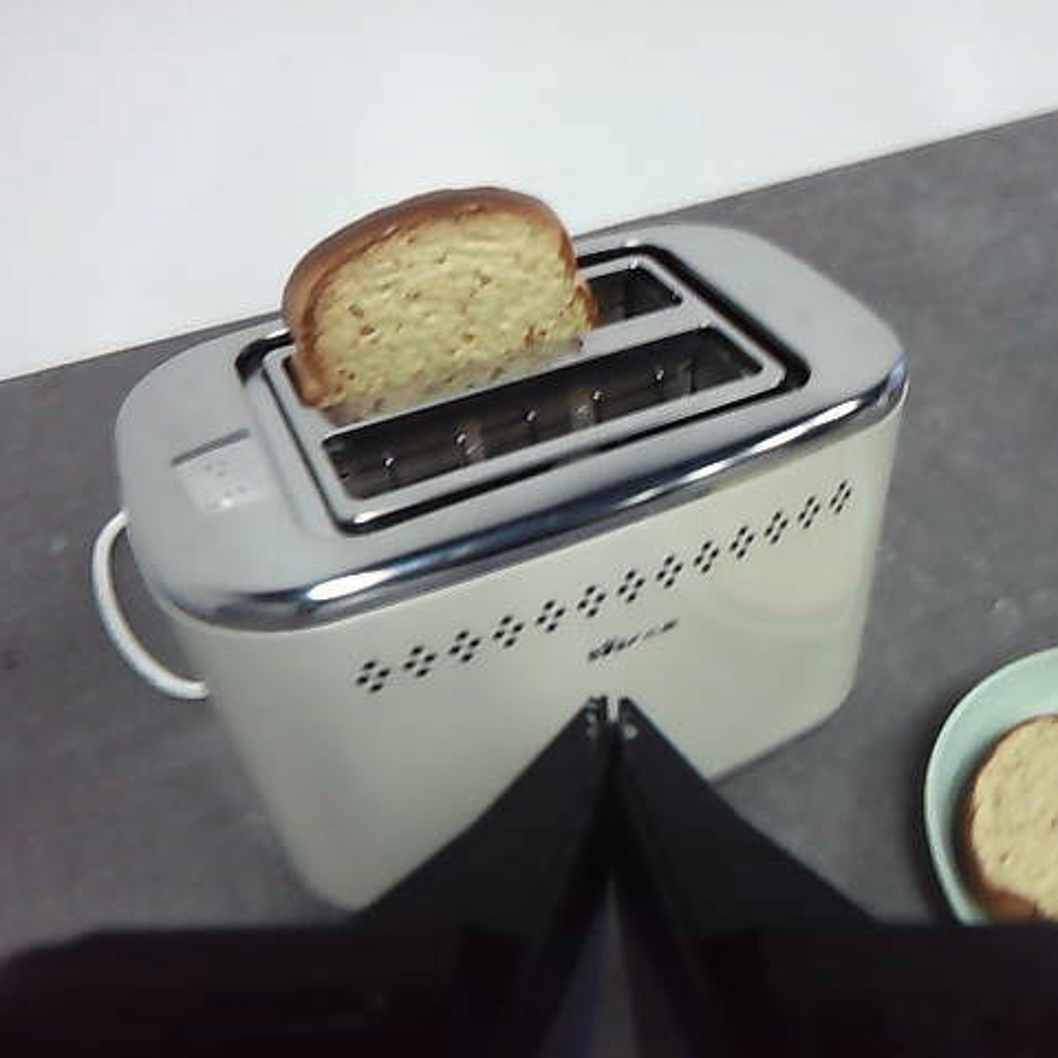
Q1. Give me a length estimate for the bread at column 448, row 292. Use cm.
A1. 9.7

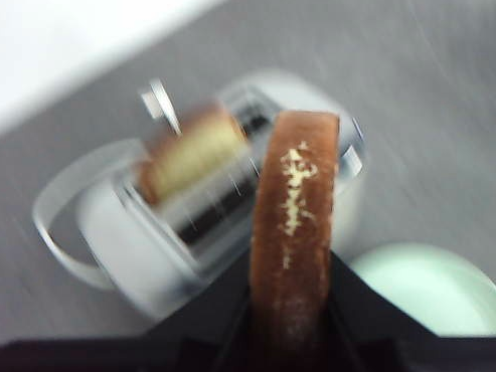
Q2. Give me a length estimate for the brown-crusted bread slice at column 294, row 204. Use cm.
A2. 5.2

